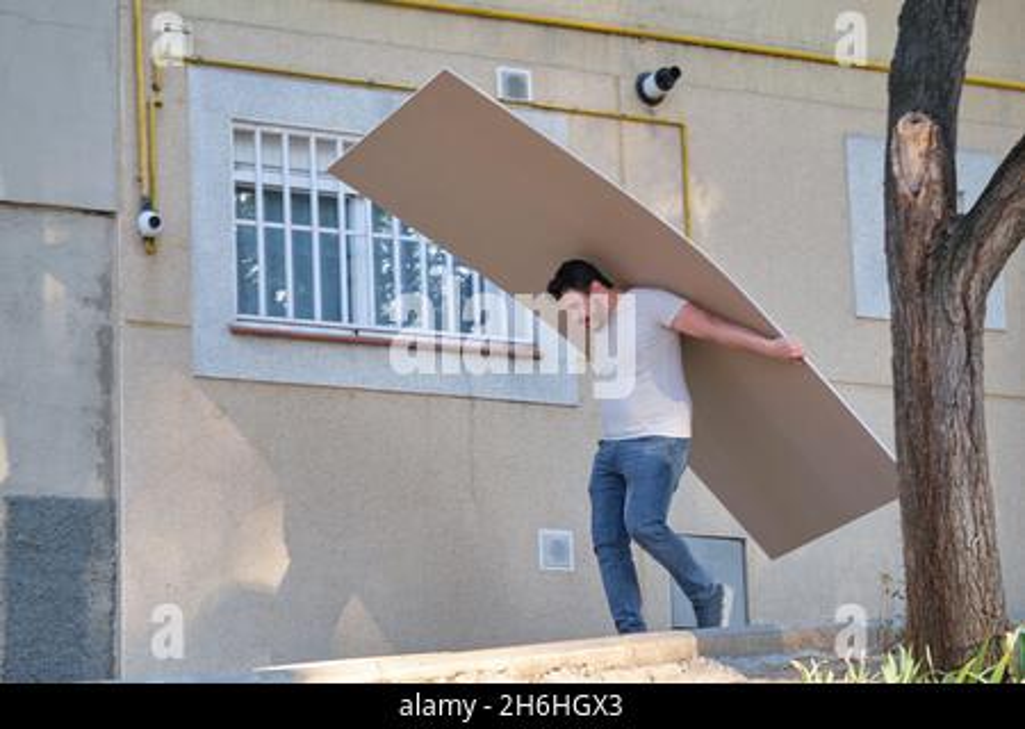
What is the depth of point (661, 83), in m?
13.695
